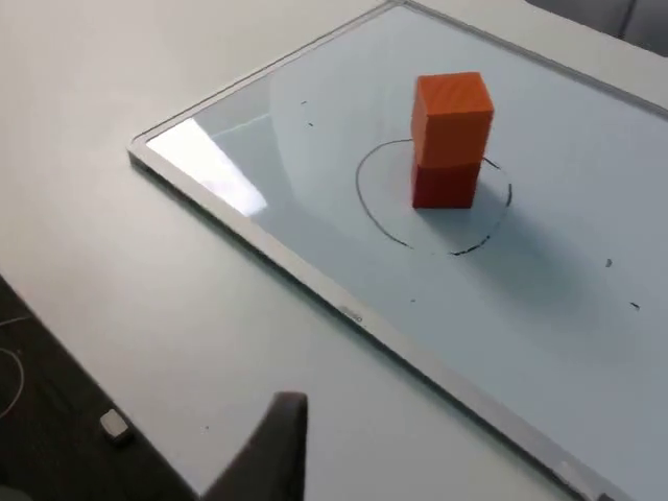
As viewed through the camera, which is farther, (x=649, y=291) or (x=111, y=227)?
(x=111, y=227)

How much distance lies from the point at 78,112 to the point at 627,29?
2.121 feet

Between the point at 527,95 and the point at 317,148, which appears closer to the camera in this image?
the point at 317,148

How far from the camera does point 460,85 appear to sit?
471 mm

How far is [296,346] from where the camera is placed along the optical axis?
0.454 metres

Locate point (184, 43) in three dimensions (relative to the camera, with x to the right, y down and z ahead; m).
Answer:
(-0.168, -0.255, 0.724)

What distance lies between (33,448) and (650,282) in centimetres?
121.5

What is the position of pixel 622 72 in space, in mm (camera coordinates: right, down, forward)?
(305, -208, 678)

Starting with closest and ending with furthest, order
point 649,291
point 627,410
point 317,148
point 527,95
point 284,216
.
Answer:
1. point 627,410
2. point 649,291
3. point 284,216
4. point 317,148
5. point 527,95

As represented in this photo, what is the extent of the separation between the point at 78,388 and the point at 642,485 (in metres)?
1.237

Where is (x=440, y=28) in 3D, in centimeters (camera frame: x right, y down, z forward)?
(12.3, -27.4, 73.1)

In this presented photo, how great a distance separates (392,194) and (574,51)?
32.3 cm

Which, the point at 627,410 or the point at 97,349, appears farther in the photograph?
the point at 97,349

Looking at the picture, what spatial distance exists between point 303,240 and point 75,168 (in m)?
0.233

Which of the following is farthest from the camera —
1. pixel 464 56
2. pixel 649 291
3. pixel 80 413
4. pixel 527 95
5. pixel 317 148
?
pixel 80 413

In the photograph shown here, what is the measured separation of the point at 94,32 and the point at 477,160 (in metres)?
0.497

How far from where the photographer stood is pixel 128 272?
50.2 cm

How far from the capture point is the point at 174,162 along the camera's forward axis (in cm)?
58.1

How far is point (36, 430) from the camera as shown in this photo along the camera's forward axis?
1.313 meters

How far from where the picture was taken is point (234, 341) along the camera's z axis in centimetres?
45.7

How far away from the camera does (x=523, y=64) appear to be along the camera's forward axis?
678 mm

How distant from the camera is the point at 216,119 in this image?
0.622m

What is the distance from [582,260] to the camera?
49.2cm
